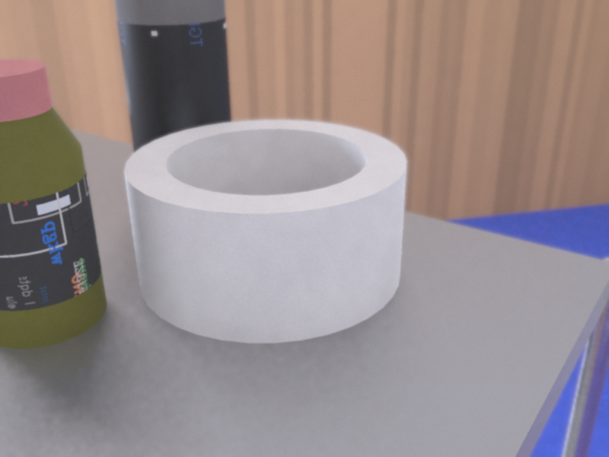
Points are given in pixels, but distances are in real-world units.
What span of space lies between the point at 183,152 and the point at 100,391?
0.10 metres

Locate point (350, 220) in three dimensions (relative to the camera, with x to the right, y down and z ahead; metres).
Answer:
(0.015, -0.003, 0.210)

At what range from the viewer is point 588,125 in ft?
12.86

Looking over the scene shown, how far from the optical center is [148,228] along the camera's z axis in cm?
22.0

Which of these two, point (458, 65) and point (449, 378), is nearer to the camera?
point (449, 378)

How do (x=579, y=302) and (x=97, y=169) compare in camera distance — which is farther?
(x=97, y=169)

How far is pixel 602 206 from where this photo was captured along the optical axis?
13.661 feet

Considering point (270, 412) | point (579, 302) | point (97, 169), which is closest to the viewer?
point (270, 412)

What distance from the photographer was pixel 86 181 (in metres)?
0.22

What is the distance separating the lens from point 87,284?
0.733 feet

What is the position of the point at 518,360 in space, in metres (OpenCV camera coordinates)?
(0.069, 0.043, 0.210)

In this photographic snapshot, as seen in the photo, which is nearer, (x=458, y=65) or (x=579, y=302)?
(x=579, y=302)

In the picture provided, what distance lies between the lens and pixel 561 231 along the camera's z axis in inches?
150.85

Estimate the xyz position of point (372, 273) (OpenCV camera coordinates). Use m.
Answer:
(0.024, 0.016, 0.226)

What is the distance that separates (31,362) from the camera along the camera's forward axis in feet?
0.69

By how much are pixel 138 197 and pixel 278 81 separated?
3.28 m

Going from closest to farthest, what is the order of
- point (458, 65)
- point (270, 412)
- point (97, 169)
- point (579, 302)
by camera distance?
point (270, 412), point (579, 302), point (97, 169), point (458, 65)

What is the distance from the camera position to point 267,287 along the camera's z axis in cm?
21.0

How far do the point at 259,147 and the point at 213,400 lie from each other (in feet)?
0.41

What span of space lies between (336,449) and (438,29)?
3.55 meters

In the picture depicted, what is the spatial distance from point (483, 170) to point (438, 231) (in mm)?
3752

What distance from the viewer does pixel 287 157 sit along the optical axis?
0.29 metres

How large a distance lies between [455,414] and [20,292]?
0.462ft
